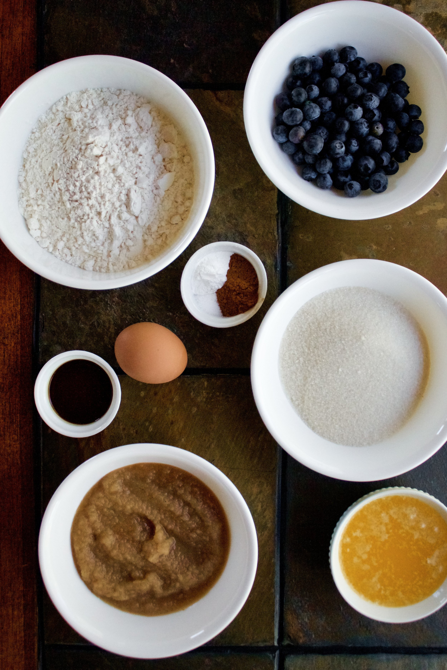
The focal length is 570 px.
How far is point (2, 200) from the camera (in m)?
0.418
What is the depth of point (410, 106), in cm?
40.5
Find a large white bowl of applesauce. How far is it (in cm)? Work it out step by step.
Pixel: (137, 625)
Endpoints: (41, 530), (248, 593)
Size in pixels = sqrt((248 - 41)**2 + (593 - 530)**2) = 216 px
Real size ~ 15.6 cm
Distance from the camera = focal length * real size / size in pixels = 570 * 15.6 / 216 = 41.2 cm
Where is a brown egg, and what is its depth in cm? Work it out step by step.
Pixel: (150, 353)
Endpoints: (115, 341), (186, 366)
Size in pixels = sqrt((186 - 115)**2 + (366 - 341)**2) = 75 px
Real size ~ 5.4 cm
Distance from the camera = focal length * real size / size in pixels = 570 * 5.4 / 75 = 41.0 cm
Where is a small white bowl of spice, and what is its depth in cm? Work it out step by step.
Pixel: (223, 284)
Endpoints: (193, 315), (254, 252)
Size in pixels = sqrt((254 - 193)**2 + (315 - 252)**2) = 88 px
Real size ~ 6.6 cm
Distance from the camera = focal length * real size / size in pixels = 570 * 6.6 / 88 = 42.8 cm
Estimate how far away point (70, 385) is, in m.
0.446
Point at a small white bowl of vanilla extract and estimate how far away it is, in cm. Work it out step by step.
Pixel: (77, 394)
Endpoints: (48, 361), (106, 427)
Size in pixels = sqrt((106 - 48)**2 + (427 - 361)**2) = 88 px
Real size ~ 6.8 cm
Distance from the camera = focal length * real size / size in pixels = 570 * 6.8 / 88 = 44.0 cm
